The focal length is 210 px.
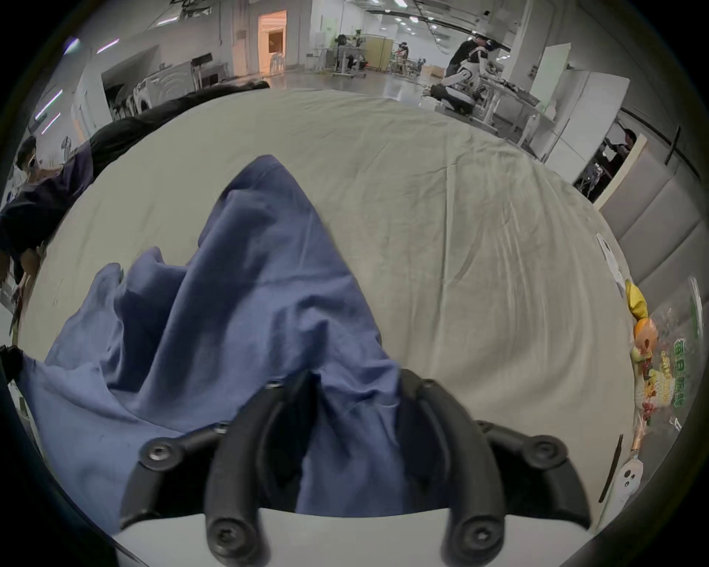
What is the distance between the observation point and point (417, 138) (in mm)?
261

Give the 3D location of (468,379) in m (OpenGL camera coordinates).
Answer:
(0.070, -0.058, -0.108)

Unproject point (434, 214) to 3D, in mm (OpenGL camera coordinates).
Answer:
(70, 62, -172)

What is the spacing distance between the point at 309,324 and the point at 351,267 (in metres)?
0.047

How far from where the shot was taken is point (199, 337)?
105 millimetres

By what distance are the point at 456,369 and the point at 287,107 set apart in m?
0.489

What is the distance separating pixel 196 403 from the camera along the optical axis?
8.8cm

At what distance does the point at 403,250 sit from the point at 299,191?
97mm

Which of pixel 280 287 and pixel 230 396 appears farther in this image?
pixel 280 287

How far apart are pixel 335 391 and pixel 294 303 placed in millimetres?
54

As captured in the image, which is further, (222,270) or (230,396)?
(222,270)

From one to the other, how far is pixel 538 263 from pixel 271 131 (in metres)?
0.382

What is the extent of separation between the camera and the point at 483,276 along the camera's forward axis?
145mm

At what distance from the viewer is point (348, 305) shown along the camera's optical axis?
123 millimetres

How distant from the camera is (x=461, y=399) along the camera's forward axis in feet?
0.334

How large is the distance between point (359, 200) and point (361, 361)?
12.8 cm

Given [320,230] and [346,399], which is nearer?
[346,399]

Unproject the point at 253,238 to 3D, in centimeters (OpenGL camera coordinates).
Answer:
(-7.2, 3.3, -13.7)

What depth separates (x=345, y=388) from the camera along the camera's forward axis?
0.098m

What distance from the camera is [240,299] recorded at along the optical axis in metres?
0.124

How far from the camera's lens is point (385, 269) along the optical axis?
0.138 m

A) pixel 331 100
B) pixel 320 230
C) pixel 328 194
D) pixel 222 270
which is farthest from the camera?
pixel 331 100

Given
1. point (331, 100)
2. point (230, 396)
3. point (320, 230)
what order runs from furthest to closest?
point (331, 100), point (320, 230), point (230, 396)
